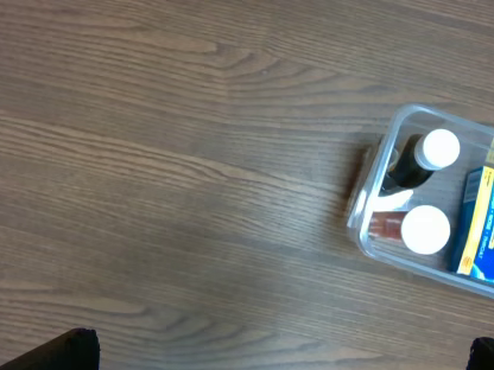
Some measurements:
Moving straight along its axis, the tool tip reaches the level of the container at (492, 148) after 281 mm.
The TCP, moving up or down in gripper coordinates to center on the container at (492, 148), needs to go 31 mm down.
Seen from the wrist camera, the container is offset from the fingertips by 198 mm to the right.
